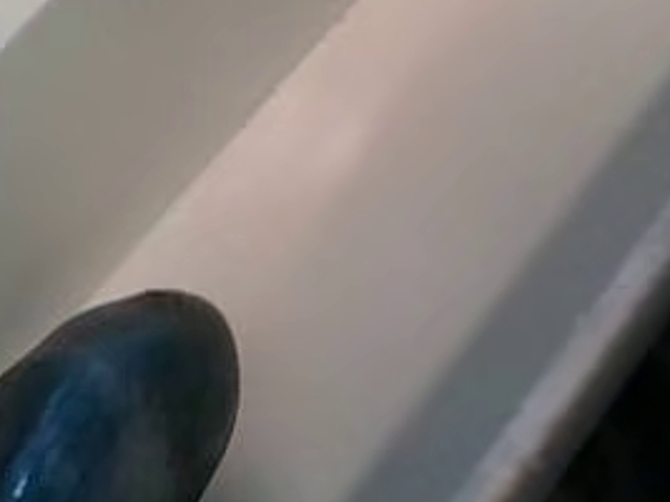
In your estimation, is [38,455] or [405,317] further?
[405,317]

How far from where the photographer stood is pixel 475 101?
0.123m

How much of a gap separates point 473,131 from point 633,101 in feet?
0.063

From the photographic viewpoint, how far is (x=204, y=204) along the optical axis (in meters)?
0.125

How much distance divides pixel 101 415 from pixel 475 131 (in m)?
0.065

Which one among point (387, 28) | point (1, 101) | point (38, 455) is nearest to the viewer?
point (38, 455)

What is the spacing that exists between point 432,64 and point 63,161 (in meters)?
0.048

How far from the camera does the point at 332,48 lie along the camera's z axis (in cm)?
13.5

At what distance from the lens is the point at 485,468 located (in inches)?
3.17

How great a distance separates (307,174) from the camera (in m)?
0.124

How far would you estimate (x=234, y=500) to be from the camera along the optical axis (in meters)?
0.104

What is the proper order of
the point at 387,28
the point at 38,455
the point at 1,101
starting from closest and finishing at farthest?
the point at 38,455 < the point at 1,101 < the point at 387,28

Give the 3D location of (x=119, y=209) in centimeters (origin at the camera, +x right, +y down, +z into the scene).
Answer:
(-2.4, -0.5, 11.8)

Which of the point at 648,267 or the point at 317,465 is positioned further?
the point at 317,465

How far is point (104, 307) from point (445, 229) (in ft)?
0.122

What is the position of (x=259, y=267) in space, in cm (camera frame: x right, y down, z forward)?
(-0.8, 0.2, 11.7)

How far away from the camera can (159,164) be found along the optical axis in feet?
0.397

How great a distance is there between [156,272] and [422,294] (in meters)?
0.032

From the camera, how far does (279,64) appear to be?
13.1cm

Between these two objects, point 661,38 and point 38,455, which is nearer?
point 38,455

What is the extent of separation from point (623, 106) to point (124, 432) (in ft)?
0.238

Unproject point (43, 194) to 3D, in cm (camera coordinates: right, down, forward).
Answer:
(-3.0, -0.6, 10.6)

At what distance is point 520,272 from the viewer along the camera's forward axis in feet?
0.354
